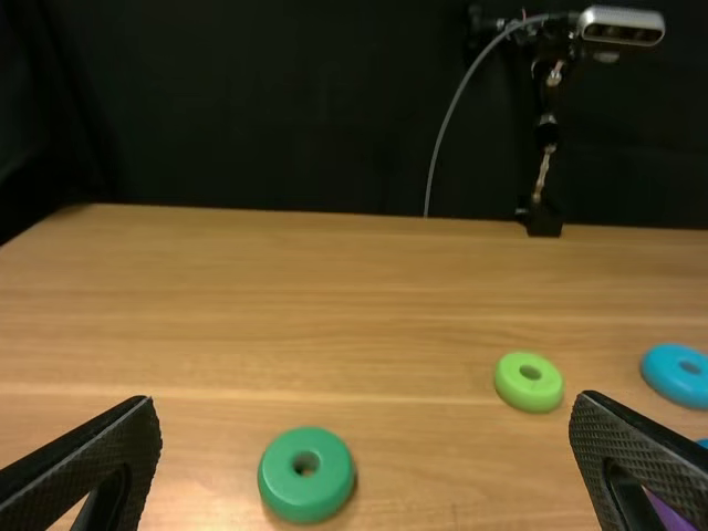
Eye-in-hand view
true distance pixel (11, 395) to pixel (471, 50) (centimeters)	66.4
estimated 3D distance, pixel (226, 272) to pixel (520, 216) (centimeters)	41.8
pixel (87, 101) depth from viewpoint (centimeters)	64.2
